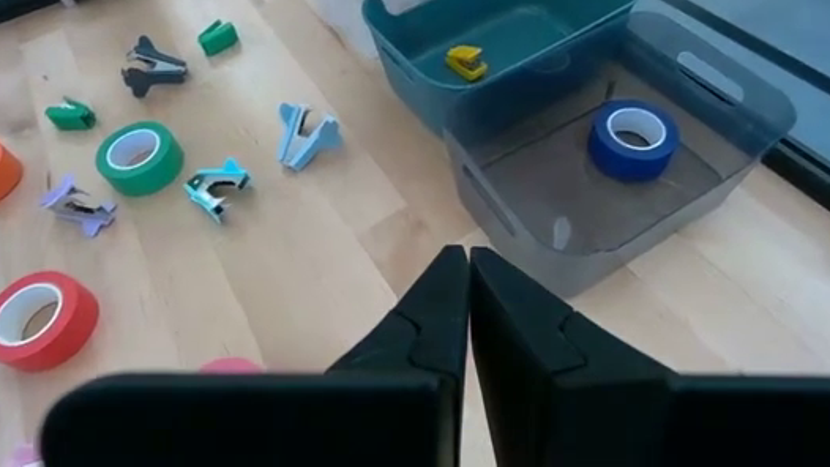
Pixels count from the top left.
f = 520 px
The distance between the lens and the blue-looking tape located at 630,161 is 0.374 m.
Measured across, the blue-looking tape located at 630,161 comes to 0.061 m.
